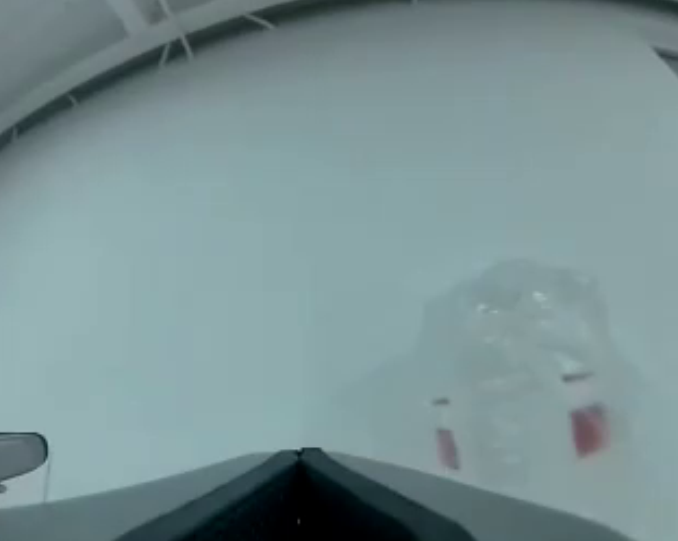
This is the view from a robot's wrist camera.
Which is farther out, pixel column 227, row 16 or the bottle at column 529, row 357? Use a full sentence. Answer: Of pixel column 227, row 16 and the bottle at column 529, row 357, the one with the larger depth is pixel column 227, row 16.
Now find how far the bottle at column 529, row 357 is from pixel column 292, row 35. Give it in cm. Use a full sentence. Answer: Measured point to point, pixel column 292, row 35 and the bottle at column 529, row 357 are 142.9 centimetres apart.
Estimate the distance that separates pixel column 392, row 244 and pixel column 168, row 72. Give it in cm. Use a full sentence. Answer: From pixel column 392, row 244 to pixel column 168, row 72 it is 133.3 centimetres.
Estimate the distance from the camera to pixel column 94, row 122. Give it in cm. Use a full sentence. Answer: Seen from the camera, pixel column 94, row 122 lies at a depth of 123.0 centimetres.
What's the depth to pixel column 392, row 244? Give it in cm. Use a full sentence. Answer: Judging by eye, pixel column 392, row 244 is 75.0 centimetres from the camera.
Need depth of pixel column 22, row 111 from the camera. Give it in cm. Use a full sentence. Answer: The z-distance from the camera to pixel column 22, row 111 is 122.4 centimetres.
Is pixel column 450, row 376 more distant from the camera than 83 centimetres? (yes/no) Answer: No.
